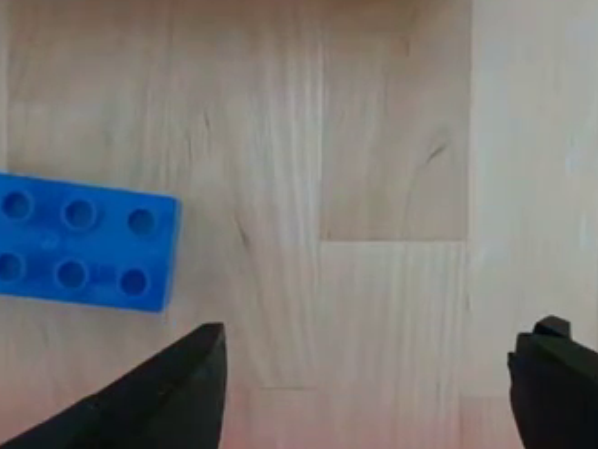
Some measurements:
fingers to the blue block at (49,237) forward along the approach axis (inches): 1.8
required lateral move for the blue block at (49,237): left
